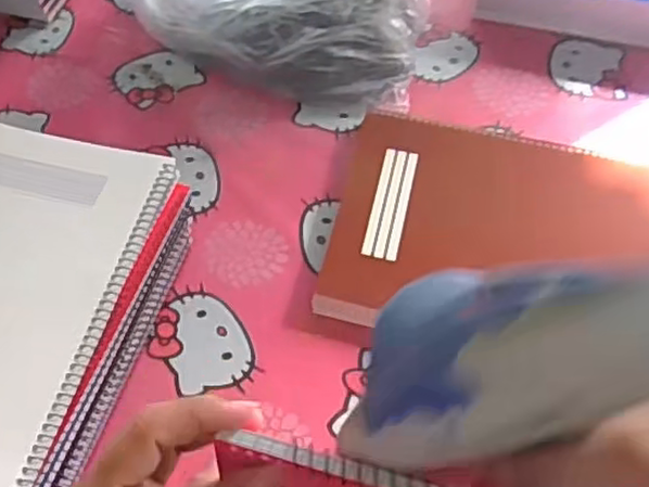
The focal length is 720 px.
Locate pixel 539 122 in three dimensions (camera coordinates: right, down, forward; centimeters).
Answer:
(19.1, -11.1, 67.6)

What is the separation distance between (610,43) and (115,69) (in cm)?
47.9

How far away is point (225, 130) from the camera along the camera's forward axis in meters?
0.653

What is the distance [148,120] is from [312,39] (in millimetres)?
171

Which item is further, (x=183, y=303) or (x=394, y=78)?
(x=394, y=78)

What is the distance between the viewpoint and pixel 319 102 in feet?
2.208

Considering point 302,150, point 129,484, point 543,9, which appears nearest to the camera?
point 129,484

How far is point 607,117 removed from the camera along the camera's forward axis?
0.675m

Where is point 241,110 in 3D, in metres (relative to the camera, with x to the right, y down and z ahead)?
(-0.079, -0.126, 0.669)

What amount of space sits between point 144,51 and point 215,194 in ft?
0.681

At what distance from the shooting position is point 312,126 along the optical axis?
26.31 inches

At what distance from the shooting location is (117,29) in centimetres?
72.3

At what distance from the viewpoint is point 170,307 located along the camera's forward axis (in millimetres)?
547

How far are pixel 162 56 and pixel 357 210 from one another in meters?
0.273

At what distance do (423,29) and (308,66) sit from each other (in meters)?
0.138

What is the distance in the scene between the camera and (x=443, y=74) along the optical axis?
714 millimetres

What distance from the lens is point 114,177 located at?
19.72 inches

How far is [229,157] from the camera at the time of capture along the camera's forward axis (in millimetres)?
638

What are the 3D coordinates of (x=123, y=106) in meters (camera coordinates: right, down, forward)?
(-0.193, -0.131, 0.665)

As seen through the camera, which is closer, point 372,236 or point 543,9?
point 372,236

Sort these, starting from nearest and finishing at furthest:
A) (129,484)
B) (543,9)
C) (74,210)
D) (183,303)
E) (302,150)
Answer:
(129,484), (74,210), (183,303), (302,150), (543,9)

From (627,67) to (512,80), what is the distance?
4.24 inches

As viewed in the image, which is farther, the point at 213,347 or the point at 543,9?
the point at 543,9
